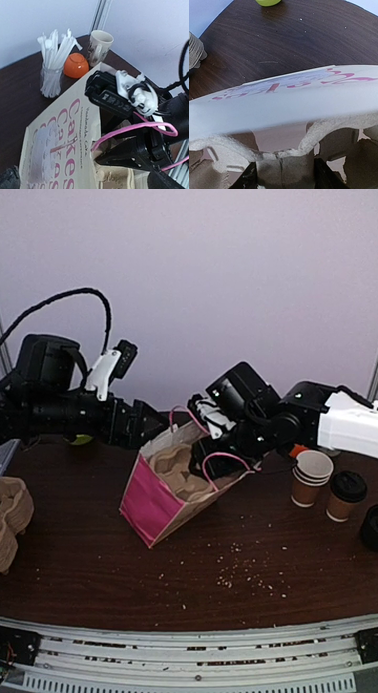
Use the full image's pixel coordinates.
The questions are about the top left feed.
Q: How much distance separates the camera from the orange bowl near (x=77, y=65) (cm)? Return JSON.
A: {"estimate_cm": 57.9}
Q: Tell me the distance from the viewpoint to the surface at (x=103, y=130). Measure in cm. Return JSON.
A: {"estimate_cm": 23.5}
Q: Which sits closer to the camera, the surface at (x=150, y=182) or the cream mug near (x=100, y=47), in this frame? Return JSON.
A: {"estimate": "surface at (x=150, y=182)"}
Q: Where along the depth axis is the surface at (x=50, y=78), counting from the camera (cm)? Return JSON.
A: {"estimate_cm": 44.5}
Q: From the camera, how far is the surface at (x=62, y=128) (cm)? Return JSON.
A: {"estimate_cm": 22.9}
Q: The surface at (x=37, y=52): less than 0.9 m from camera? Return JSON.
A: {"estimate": true}
